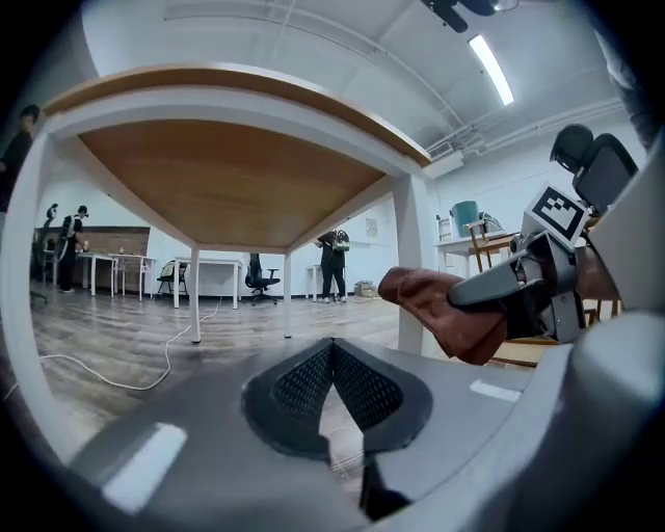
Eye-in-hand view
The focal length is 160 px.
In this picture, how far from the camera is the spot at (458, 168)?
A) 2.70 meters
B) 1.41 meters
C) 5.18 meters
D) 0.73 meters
A

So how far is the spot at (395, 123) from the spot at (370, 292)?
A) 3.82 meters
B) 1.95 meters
A

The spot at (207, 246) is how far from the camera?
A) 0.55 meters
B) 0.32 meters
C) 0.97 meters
C

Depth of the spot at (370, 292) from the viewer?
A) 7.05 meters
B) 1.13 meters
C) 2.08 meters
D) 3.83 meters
D

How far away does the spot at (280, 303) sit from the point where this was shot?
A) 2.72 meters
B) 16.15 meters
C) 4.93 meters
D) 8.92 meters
A

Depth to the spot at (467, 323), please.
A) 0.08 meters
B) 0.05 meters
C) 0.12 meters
C

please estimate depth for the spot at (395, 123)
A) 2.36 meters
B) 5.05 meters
A

